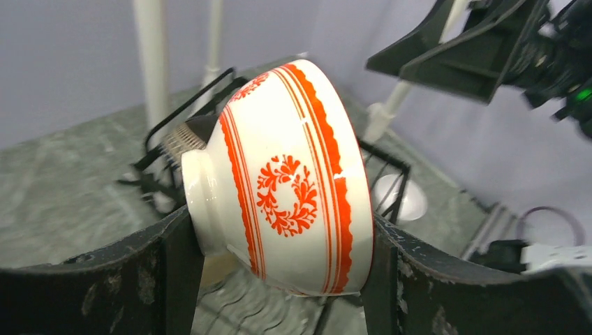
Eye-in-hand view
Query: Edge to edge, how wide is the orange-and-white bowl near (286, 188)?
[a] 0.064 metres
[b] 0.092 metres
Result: a
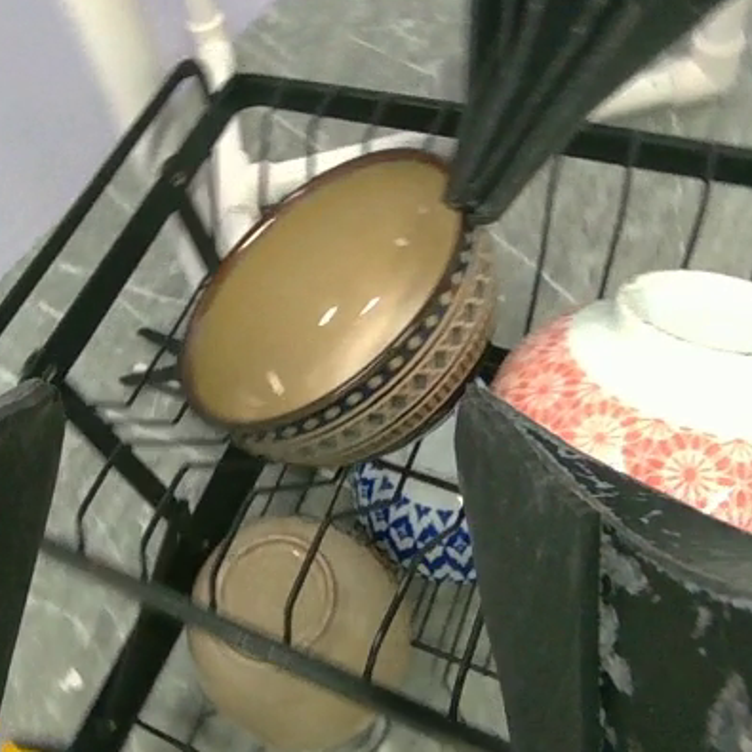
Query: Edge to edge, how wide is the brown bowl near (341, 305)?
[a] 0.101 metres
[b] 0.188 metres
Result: a
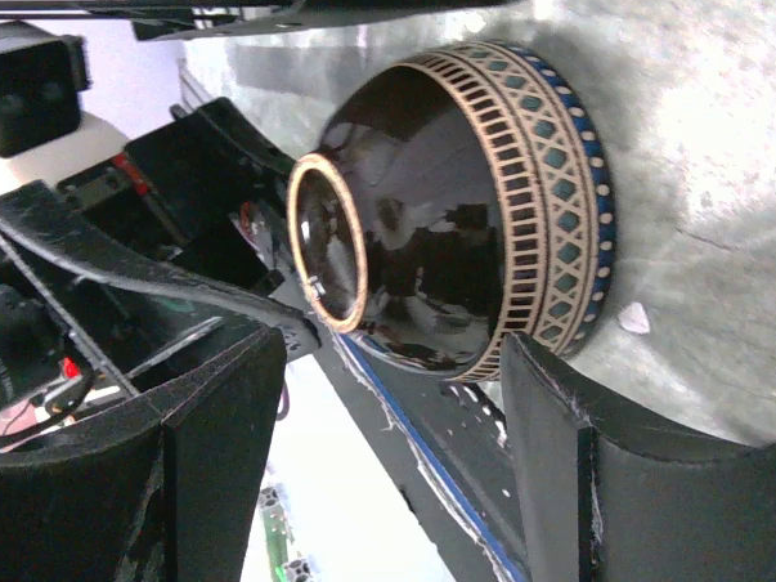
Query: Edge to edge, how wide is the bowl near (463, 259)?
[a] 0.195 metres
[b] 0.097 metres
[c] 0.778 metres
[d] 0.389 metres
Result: b
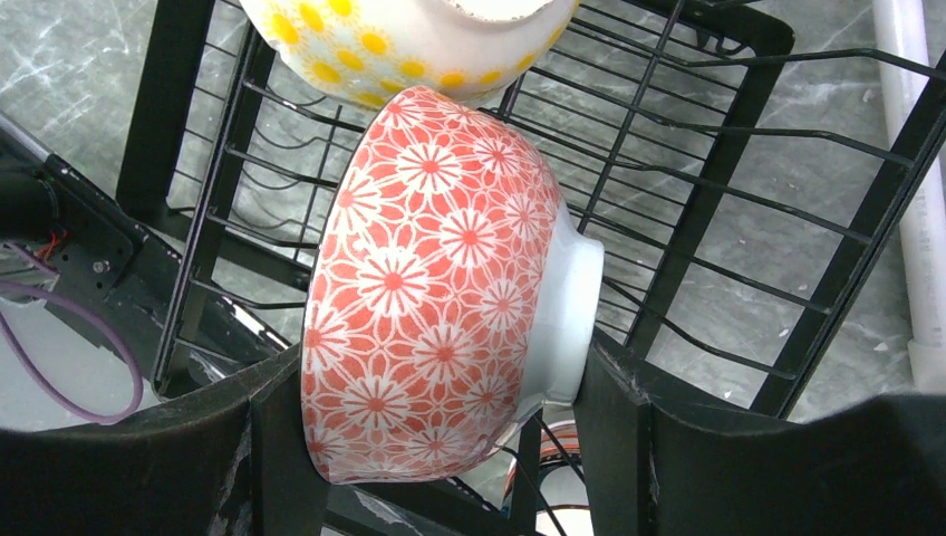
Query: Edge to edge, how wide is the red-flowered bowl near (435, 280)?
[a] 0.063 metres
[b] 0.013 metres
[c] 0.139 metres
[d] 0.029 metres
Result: a
